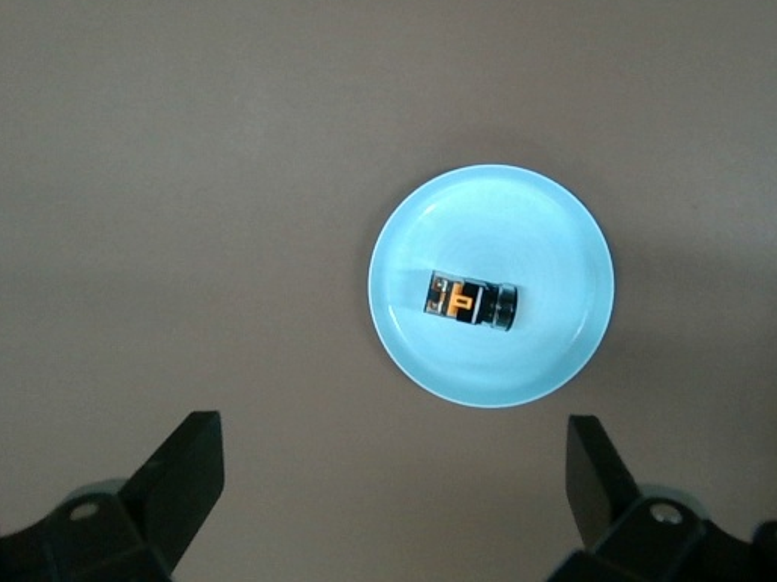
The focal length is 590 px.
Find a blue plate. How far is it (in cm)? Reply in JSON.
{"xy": [498, 225], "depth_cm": 45.7}
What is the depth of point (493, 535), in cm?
47.4
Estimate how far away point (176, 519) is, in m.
0.12
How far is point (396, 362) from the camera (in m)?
0.45
